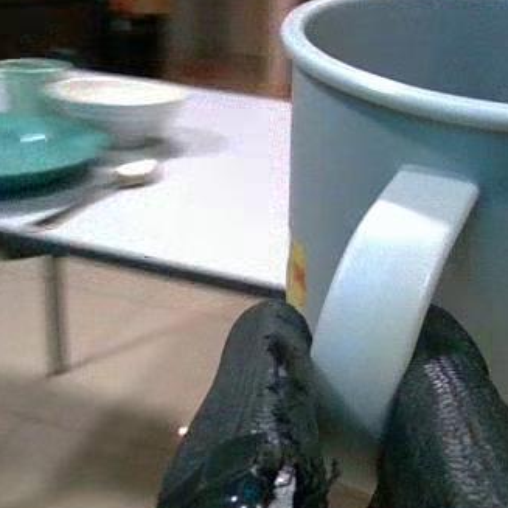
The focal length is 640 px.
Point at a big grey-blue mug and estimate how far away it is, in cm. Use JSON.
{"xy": [502, 149], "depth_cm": 8.5}
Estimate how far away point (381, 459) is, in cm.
7.3
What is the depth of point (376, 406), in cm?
7.2
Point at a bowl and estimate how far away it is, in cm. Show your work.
Pixel: (132, 111)
Edge pixels: (51, 105), (172, 117)
Apparent size = sqrt((172 - 51)^2 + (117 - 105)^2) = 122 px
True size ≈ 13.3 cm
Depth = focal length * true size / apparent size = 640 * 13.3 / 122 = 69.8 cm
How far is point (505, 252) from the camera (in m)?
0.10
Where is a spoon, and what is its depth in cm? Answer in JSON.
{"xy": [135, 173], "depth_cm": 63.7}
